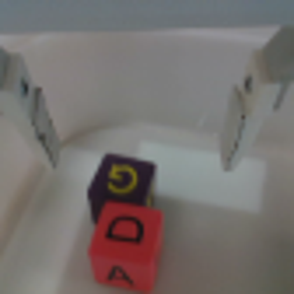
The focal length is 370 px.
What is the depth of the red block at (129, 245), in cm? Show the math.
True size ≈ 3.5 cm
Edge pixels: (94, 240), (159, 251)
Size in the image = √((159 - 94)² + (251 - 240)²) = 66 px
Distance = focal length × true size / size in the image = 370 × 3.5 / 66 = 19.6 cm
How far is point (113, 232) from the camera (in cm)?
20.0
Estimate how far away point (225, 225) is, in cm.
24.6
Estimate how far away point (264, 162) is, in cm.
28.3
